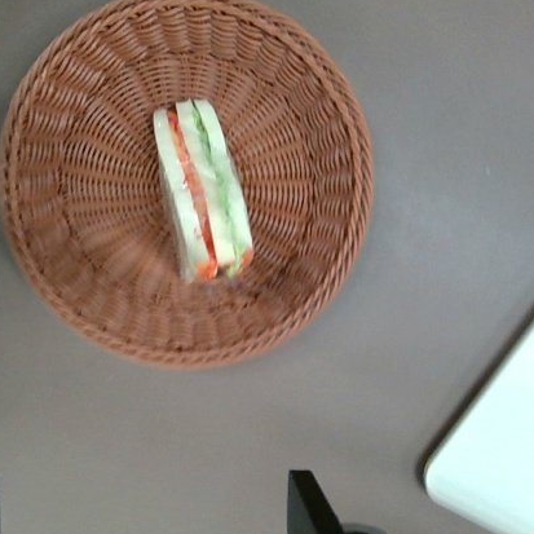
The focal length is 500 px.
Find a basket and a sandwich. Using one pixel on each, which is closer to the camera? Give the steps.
Basket: pixel (83, 221), depth ≈ 43.8 cm
Sandwich: pixel (204, 192), depth ≈ 34.9 cm
Comparison: 34.9 < 43.8
Closer: sandwich
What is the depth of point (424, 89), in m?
0.431
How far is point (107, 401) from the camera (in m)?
0.489
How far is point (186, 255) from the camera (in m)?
0.349
